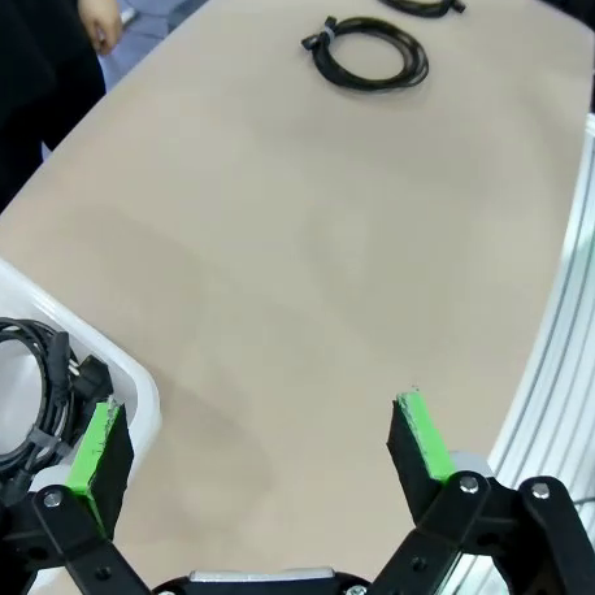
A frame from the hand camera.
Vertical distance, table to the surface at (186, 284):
0.0 centimeters.
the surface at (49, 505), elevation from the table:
33.0 centimeters.
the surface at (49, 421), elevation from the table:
7.0 centimeters.
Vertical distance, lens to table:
42.7 centimeters.
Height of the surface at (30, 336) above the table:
5.4 centimeters.
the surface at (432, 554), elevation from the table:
33.8 centimeters.
